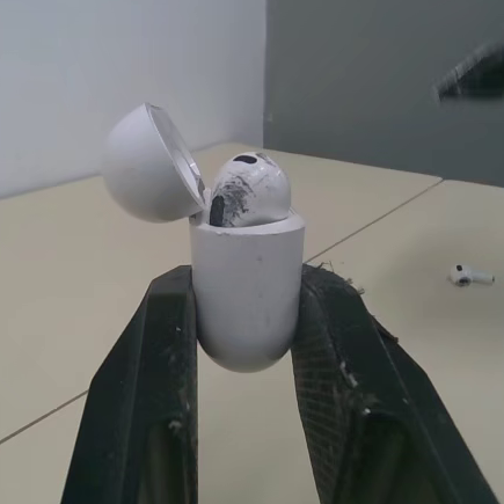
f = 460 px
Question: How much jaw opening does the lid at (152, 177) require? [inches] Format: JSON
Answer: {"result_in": 0.6}

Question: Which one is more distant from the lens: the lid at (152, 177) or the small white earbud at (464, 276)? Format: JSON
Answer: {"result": "small white earbud"}

